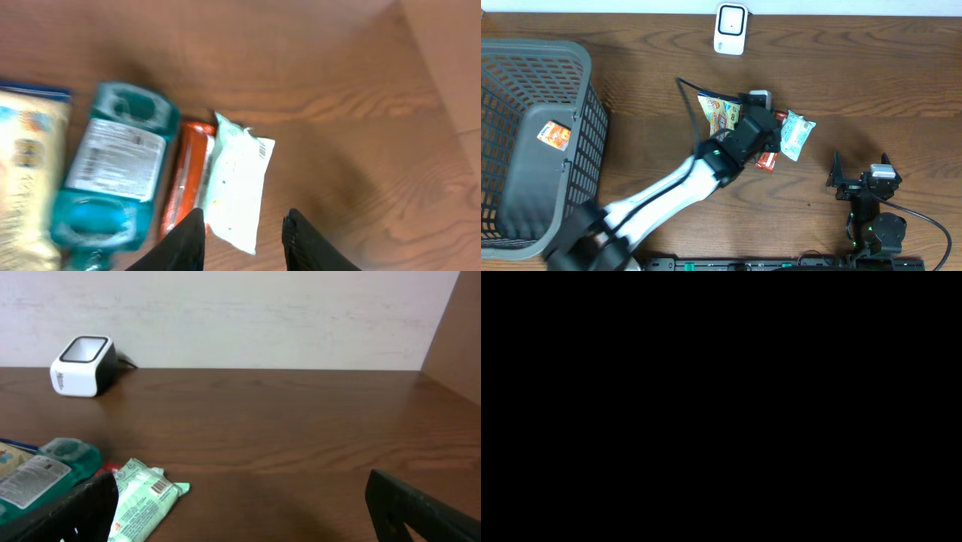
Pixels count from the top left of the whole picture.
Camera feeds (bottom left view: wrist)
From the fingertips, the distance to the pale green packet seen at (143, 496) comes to 19.3 centimetres.
